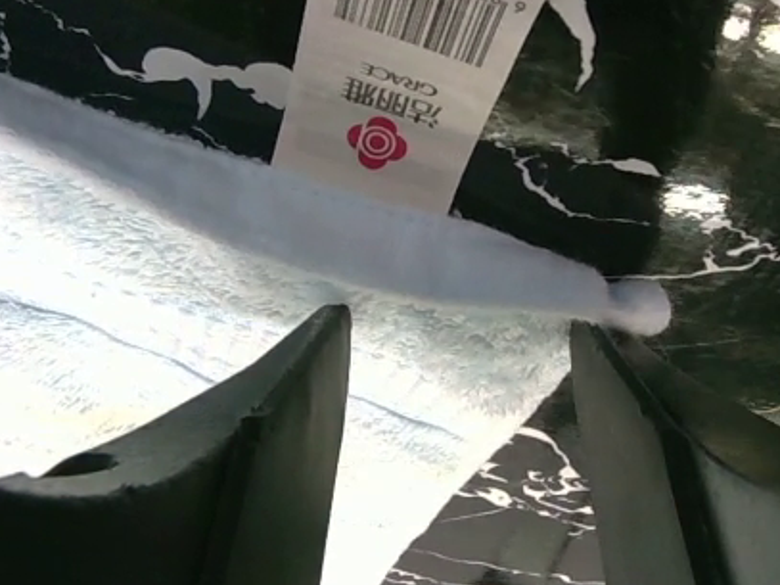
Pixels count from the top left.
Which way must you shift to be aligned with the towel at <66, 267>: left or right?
From what I can see, left.
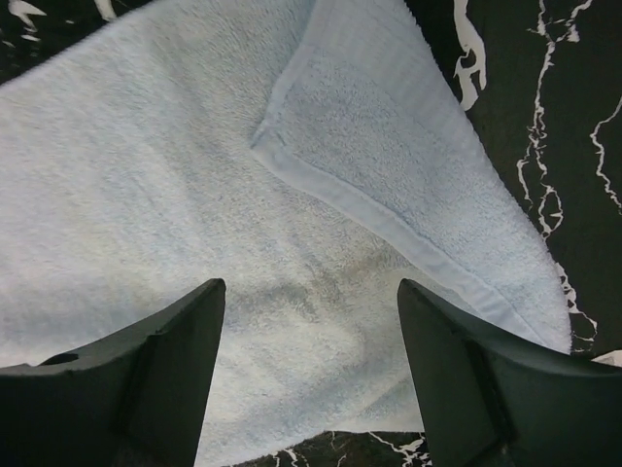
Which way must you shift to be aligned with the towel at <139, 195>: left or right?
From what I can see, left.
